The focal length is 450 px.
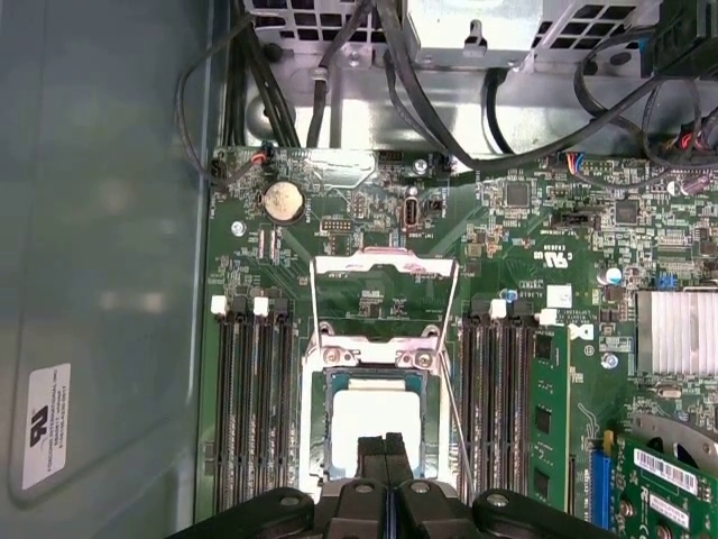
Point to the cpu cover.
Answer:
(384, 265)

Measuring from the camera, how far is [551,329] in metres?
0.21

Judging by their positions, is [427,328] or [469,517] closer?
[469,517]

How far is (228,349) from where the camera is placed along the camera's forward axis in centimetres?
22.5

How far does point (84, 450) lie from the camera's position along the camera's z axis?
0.14m

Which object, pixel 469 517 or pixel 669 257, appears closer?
pixel 469 517

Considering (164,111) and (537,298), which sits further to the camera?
(537,298)

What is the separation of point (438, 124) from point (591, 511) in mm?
205

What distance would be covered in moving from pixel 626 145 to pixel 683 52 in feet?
0.26

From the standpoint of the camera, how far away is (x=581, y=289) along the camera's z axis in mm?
231

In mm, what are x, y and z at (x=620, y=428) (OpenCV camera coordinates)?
(136, 79, 226)

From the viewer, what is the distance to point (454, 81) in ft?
0.83

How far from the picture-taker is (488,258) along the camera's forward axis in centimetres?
23.2

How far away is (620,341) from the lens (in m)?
0.23

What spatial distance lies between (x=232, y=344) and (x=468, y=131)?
172 mm

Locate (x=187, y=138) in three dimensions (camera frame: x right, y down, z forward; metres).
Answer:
(-0.076, -0.061, 0.199)

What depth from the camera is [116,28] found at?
0.15 m

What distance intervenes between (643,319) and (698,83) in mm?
125
